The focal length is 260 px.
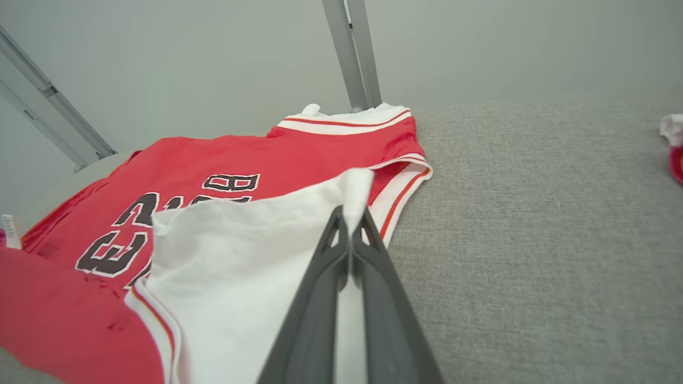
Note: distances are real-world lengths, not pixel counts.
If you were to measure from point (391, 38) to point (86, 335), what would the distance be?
0.56m

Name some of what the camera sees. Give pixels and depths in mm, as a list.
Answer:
- garment (330, 149): 246 mm

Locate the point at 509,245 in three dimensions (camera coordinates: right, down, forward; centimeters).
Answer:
(8.7, 2.8, 13.5)

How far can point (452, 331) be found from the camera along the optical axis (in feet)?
0.37

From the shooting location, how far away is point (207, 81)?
2.228 feet

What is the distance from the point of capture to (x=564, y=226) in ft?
0.44

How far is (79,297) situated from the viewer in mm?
171

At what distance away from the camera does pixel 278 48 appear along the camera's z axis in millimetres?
573

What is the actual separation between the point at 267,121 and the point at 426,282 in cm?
67.8

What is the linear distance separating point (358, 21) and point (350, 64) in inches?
3.37

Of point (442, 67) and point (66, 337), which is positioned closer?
point (66, 337)

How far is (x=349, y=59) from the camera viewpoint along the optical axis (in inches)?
21.63

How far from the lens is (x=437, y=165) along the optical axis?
0.20 m

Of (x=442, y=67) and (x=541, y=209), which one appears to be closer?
(x=541, y=209)

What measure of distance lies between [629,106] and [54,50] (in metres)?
1.26

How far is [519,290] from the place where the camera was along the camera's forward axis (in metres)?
0.12

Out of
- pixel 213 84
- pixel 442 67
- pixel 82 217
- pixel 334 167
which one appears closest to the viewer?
pixel 334 167

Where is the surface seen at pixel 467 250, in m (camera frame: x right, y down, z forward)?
(0.067, 0.032, 0.139)
